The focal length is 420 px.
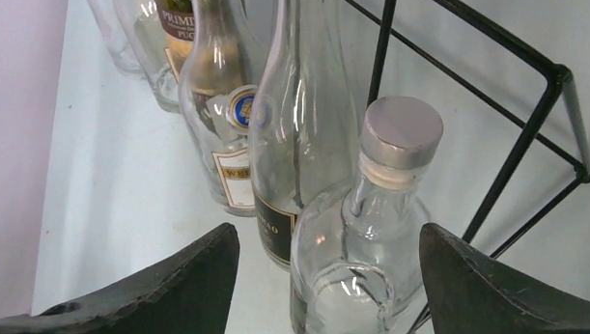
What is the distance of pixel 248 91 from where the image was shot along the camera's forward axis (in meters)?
0.31

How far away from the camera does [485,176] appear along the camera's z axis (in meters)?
0.33

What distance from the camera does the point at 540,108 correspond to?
0.447 feet

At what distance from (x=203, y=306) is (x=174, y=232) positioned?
0.47 m

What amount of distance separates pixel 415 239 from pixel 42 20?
926mm

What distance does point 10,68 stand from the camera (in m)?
0.82

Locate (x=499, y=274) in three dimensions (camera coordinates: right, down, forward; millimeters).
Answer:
(46, 24, 88)

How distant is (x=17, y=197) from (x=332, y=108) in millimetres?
783

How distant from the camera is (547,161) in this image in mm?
302

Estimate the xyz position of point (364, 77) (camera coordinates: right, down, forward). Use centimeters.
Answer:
(7.1, -9.0, 41.7)

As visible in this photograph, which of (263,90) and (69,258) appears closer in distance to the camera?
(263,90)

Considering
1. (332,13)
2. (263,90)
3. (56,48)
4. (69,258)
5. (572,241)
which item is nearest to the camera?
(332,13)

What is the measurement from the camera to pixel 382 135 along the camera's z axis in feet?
0.54

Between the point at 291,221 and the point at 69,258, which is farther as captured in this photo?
the point at 69,258

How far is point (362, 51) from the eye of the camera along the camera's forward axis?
1.387 ft

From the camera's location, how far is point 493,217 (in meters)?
0.32

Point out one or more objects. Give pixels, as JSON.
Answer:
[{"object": "silver-capped clear glass wine bottle", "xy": [354, 278]}]

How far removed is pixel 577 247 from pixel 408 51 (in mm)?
222
